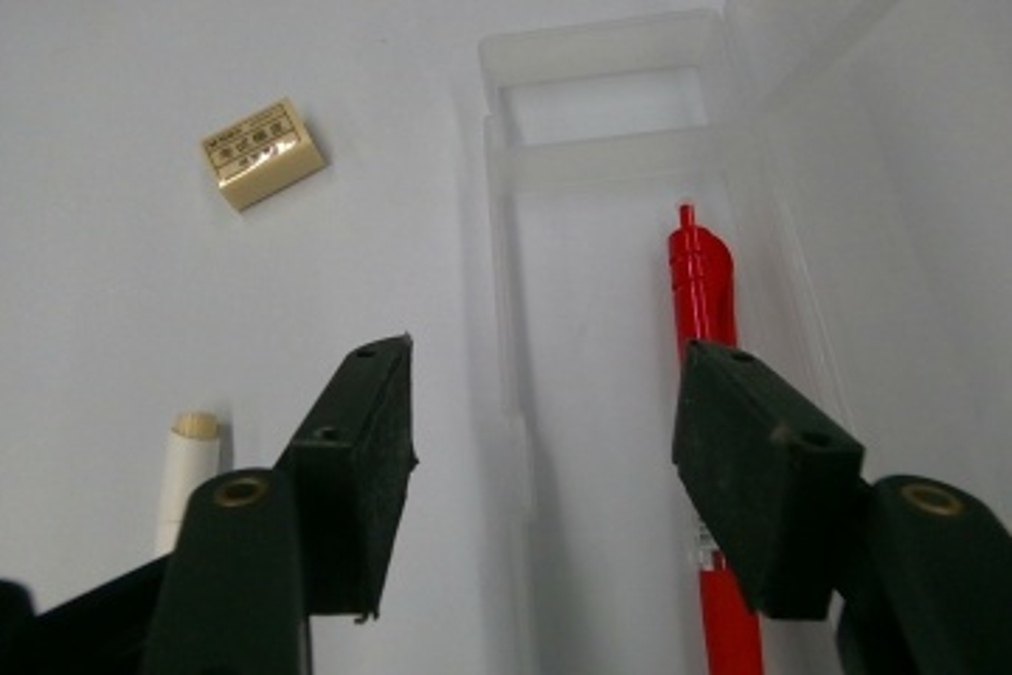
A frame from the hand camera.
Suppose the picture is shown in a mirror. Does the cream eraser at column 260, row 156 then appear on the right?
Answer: yes
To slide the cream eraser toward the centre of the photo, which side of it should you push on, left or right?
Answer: left
